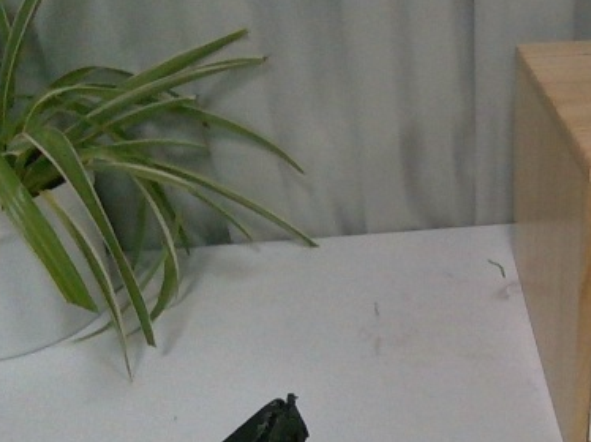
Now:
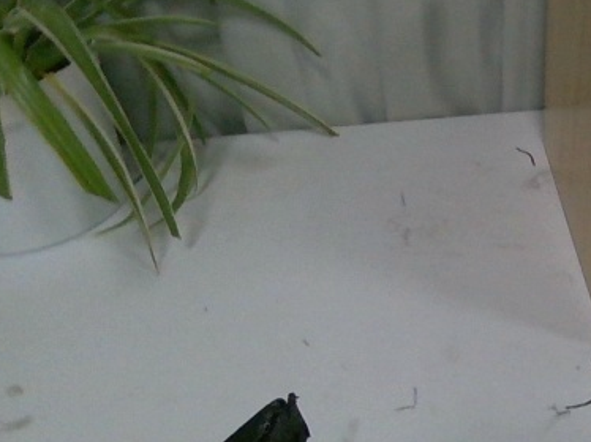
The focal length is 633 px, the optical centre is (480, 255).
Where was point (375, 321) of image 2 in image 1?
[342, 430]
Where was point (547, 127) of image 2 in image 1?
[516, 240]
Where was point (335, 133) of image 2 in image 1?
[315, 244]
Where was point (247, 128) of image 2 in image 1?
[231, 239]
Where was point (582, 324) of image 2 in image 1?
[544, 434]
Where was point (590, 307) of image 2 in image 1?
[553, 416]
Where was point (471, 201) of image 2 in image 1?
[442, 311]
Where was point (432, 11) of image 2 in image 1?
[409, 134]
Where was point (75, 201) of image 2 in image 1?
[56, 308]
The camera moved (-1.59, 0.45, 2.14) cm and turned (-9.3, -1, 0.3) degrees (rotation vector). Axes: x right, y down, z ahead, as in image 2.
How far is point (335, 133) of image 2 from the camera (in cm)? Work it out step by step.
In image 1: (315, 244)
Lens distortion: small
With the camera's turn undone = (315, 244) rotated by (9.3, 1, -0.3) degrees = (324, 141)
Parallax in x = 324 - 335 = -11 px
Pixels from centre = 324 - 480 = -156 px
Depth = (focal length * move right - pixels from centre * move ahead) / parallax = (633 * (-1.59) - (-156) * 2.14) / (-11) = (-1006.47 - (-333.84)) / (-11) = -672.63 / (-11) = 61.1 cm
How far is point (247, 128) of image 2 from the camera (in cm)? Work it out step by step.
In image 1: (231, 239)
Lens distortion: small
With the camera's turn undone = (231, 239) rotated by (9.3, 1, -0.3) degrees = (239, 137)
Parallax in y = 137 - 128 = 9 px, too small to triangulate
Estimated depth ≈ 62.6 cm
